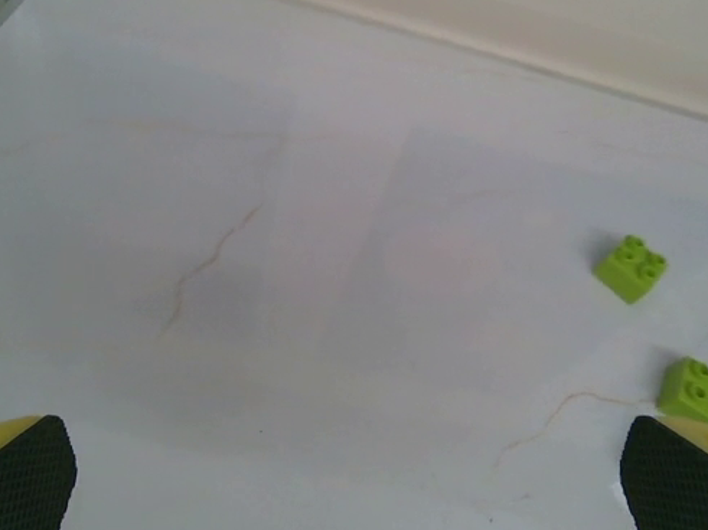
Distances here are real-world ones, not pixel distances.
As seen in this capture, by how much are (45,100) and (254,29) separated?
0.545ft

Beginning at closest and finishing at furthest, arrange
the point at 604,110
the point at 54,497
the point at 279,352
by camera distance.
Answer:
the point at 54,497 < the point at 279,352 < the point at 604,110

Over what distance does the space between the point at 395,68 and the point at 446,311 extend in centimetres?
21.7

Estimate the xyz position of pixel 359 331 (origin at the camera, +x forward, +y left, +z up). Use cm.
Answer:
(31.1, -0.3, -3.6)

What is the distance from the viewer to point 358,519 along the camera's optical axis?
0.854 ft

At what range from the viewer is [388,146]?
39.5 centimetres

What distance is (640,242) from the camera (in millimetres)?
367

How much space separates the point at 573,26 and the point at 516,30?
0.155 feet

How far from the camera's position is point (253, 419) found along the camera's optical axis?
0.895 feet

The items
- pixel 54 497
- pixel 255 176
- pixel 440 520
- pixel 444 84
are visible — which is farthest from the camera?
pixel 444 84

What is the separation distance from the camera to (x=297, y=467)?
0.27m

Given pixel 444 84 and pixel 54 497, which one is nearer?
pixel 54 497

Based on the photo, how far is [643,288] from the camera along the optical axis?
35.4cm

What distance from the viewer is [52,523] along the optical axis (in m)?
0.09

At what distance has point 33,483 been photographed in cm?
8.4

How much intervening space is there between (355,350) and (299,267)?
2.29 inches

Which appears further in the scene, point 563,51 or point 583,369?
point 563,51

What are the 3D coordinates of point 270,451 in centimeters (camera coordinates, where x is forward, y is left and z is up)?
(26.7, 3.9, -8.6)

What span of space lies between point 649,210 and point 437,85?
185mm

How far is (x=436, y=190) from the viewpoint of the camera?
381mm

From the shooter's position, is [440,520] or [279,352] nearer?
[440,520]

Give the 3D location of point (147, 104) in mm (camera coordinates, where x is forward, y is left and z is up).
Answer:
(364, 136, 106)

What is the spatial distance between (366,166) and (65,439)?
30.6cm
